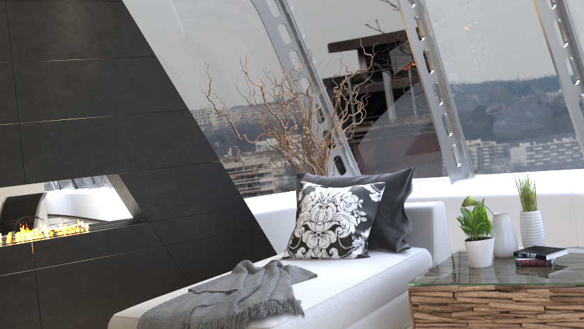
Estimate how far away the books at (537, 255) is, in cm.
331.4
